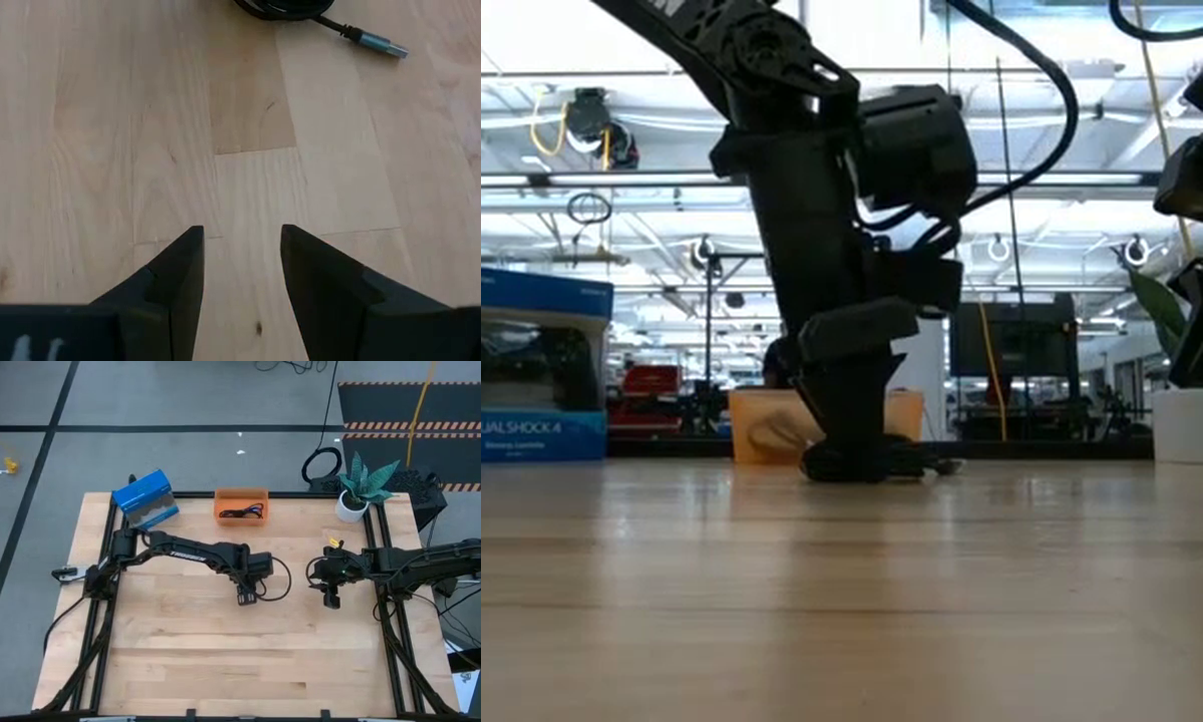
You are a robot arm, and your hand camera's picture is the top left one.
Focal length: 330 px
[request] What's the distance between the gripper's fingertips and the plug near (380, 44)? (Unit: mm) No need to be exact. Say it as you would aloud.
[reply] One hundred sixty-two millimetres
